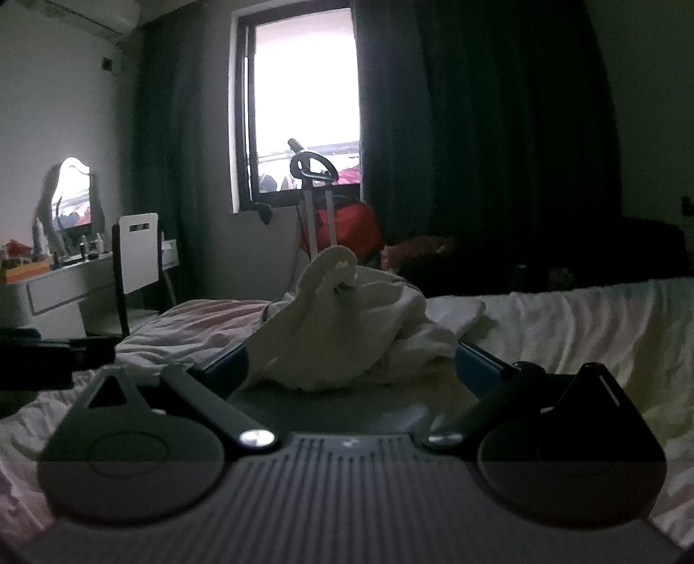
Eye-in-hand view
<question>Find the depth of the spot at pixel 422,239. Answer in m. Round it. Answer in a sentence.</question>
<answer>Looking through the camera, the spot at pixel 422,239 is about 1.39 metres away.</answer>
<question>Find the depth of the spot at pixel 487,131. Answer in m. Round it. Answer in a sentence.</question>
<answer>Looking through the camera, the spot at pixel 487,131 is about 1.37 metres away.</answer>
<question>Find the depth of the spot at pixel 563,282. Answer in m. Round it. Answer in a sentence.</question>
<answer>Looking through the camera, the spot at pixel 563,282 is about 1.04 metres away.</answer>
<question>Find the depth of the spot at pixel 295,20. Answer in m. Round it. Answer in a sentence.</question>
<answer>Looking through the camera, the spot at pixel 295,20 is about 1.65 metres away.</answer>
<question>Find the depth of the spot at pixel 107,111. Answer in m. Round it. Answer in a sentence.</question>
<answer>Looking through the camera, the spot at pixel 107,111 is about 1.44 metres away.</answer>
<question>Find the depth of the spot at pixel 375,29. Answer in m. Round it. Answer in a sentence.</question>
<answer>Looking through the camera, the spot at pixel 375,29 is about 1.37 metres away.</answer>
